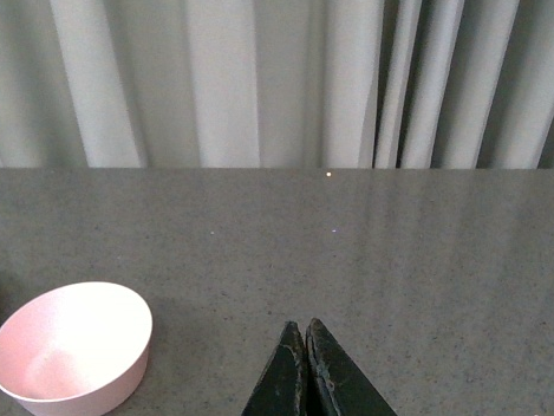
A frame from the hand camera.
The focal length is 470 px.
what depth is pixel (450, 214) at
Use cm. 61.0
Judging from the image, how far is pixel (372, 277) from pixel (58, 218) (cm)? 39.8
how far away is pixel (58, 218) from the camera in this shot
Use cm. 59.5
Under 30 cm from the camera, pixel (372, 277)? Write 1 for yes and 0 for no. 0
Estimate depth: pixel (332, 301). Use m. 0.461
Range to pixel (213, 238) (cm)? 55.7
